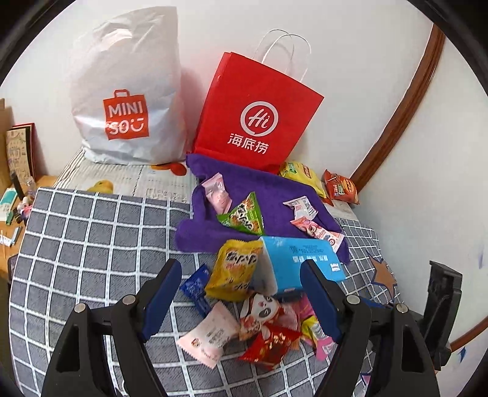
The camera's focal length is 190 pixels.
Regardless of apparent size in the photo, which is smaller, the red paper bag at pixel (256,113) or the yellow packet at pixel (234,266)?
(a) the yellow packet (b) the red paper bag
a
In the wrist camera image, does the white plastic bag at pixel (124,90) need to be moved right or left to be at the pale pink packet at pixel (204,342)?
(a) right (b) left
a
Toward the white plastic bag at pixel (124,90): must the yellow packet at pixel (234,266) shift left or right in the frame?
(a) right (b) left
b
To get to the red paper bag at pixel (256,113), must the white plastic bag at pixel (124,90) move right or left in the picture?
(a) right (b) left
a
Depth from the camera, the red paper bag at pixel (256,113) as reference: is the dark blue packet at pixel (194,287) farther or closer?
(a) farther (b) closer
b
